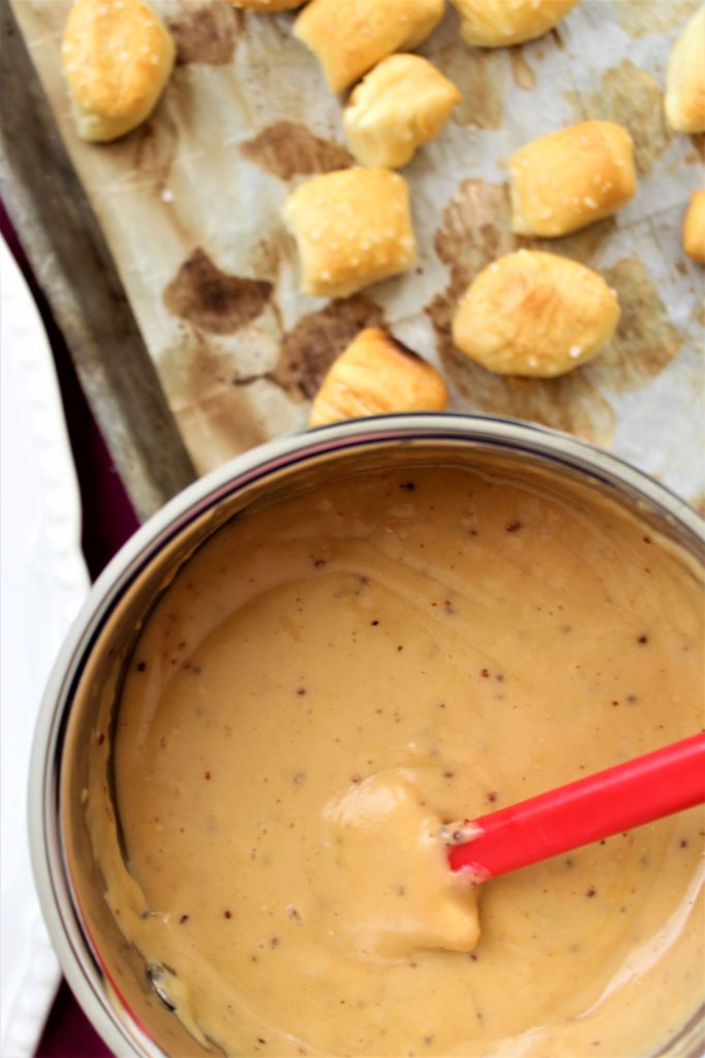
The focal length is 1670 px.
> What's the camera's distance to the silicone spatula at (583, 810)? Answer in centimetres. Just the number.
39.7
